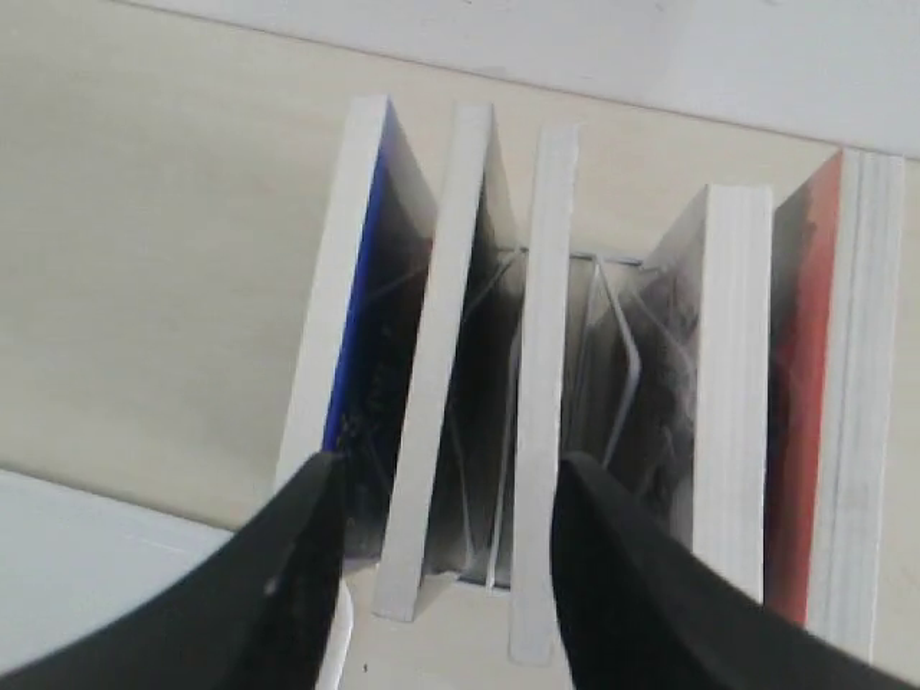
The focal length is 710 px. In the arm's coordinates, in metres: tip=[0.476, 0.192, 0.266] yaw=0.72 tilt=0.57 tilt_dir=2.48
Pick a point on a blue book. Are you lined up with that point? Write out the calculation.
Blue book: pixel (357, 295)
Where the gripper would land: (503, 472)
Gap right in the picture ≈ -0.038 m
Gap up in the picture ≈ 0.054 m
Picture right, in the arm's axes = (cos(yaw), sin(yaw)) = (cos(0.72), sin(0.72)) = (0.752, 0.659)
Picture up, in the arm's axes = (-sin(yaw), cos(yaw)) = (-0.659, 0.752)
Move = gap right * picture right + gap up * picture up = -0.038 * (0.752, 0.659) + 0.054 * (-0.659, 0.752) = (-0.064, 0.016) m
New position = tip + move = (0.476, 0.192) + (-0.064, 0.016) = (0.412, 0.208) m
Length of the move = sqrt((-0.064)^2 + 0.016^2) = 0.066 m
Lined up (within 0.02 m)? 0.066 >= 0.02, so no
